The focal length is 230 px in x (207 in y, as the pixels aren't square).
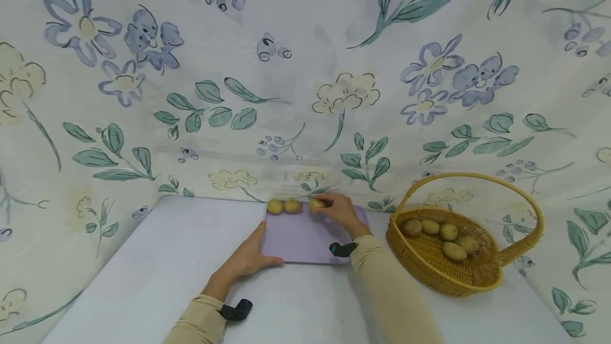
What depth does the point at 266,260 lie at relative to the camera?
0.502 m

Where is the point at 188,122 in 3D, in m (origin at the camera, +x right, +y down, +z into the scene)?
(-0.275, -0.123, 0.505)

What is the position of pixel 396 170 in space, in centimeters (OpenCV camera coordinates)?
(22.3, -0.5, 59.5)

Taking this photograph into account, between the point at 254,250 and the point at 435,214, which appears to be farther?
the point at 435,214

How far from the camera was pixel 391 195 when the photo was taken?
66.3cm

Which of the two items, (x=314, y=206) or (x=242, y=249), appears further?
(x=314, y=206)

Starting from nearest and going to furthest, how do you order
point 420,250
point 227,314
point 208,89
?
point 227,314 < point 208,89 < point 420,250

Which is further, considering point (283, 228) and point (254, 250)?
point (283, 228)

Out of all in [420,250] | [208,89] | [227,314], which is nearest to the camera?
[227,314]

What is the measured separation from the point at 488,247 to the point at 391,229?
238mm

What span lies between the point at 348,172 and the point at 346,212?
4.63 inches

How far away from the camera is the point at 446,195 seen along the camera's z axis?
63.4 centimetres

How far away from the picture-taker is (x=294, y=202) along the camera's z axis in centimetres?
66.4

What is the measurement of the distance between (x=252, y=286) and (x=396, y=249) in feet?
1.174

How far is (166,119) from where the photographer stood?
1.664ft

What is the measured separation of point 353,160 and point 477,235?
397 millimetres

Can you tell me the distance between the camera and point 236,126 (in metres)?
0.498

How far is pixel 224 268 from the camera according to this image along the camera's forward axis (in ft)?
1.467

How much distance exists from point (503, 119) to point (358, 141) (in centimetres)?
30.1

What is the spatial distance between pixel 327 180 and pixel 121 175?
1.609 ft

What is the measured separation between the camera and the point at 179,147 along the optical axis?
21.90 inches

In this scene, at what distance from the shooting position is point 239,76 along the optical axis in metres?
0.427

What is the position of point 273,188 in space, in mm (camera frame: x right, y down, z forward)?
(-111, 52, 656)
